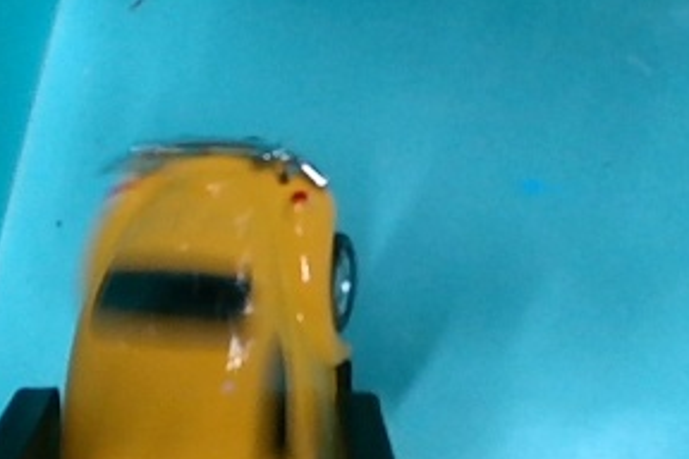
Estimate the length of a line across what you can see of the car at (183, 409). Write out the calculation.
True span ≈ 4.3 cm
Opposite edges: (63, 409), (343, 409)
Span in pixels = 343 − 63 = 280 px
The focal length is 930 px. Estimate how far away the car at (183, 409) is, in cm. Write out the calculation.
Depth = focal length × true span ÷ span in pixels = 930 × 4.3 ÷ 280 = 14.3 cm
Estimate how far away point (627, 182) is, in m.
0.16
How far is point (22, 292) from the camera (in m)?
0.20
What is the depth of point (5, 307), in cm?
20.1
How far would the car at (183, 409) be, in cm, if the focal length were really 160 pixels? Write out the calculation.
Depth = focal length × true span ÷ span in pixels = 160 × 4.3 ÷ 280 = 2.5 cm
